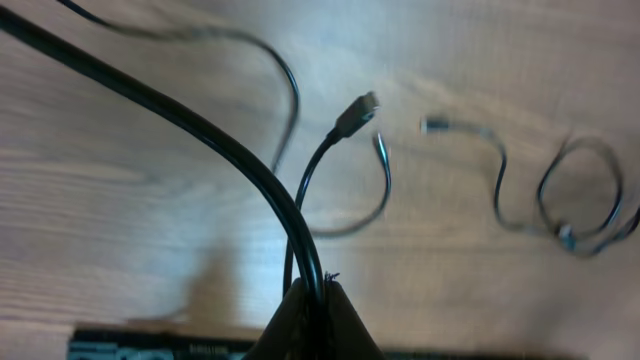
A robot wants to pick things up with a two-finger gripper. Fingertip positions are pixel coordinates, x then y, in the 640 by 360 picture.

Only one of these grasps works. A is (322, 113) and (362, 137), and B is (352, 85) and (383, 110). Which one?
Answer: A

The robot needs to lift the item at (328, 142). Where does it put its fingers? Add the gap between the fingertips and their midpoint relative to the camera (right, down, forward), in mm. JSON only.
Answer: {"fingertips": [[321, 115], [346, 154]], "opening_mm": 52, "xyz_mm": [14, -48, 342]}

